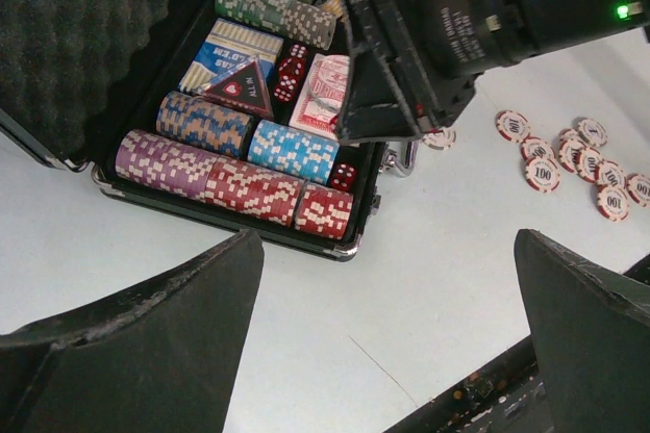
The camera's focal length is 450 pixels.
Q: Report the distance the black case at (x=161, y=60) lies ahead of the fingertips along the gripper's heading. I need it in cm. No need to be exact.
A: 24 centimeters
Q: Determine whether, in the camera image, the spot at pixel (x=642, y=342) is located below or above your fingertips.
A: Below
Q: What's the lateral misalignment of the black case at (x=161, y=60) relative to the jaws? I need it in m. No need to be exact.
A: Left 0.19 meters
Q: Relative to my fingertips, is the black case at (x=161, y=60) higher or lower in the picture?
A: Higher
